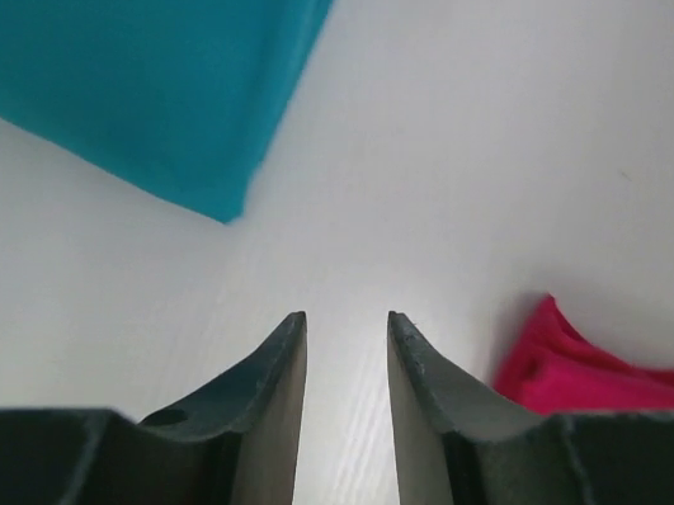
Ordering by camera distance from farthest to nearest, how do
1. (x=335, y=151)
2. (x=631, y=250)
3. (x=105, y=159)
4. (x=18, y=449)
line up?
(x=631, y=250), (x=335, y=151), (x=105, y=159), (x=18, y=449)

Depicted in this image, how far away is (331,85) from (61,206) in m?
0.13

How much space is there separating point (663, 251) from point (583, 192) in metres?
0.07

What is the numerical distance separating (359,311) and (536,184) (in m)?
0.11

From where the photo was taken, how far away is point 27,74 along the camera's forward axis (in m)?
0.19

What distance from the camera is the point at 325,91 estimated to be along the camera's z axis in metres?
0.23

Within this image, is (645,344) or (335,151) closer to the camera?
(335,151)

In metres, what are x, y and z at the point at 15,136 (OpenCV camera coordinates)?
(-0.134, -0.048, 0.207)

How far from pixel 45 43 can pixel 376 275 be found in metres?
0.17

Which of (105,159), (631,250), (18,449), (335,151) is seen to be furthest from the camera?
(631,250)

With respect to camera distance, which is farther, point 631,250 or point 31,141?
point 631,250

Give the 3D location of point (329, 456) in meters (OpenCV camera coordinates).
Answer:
(-0.004, 0.105, 0.251)

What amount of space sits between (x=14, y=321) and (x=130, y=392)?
0.189 ft

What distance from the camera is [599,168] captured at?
0.26m

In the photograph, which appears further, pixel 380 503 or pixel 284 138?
pixel 380 503

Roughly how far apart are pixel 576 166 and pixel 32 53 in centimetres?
25.7

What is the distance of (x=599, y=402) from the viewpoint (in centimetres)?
26.5

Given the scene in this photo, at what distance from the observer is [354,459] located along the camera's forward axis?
254mm

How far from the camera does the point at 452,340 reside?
258 mm

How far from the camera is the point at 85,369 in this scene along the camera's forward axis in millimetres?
222

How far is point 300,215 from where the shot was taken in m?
0.23

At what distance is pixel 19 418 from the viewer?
3.4 cm

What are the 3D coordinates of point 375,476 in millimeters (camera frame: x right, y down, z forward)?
(20, 120, 258)
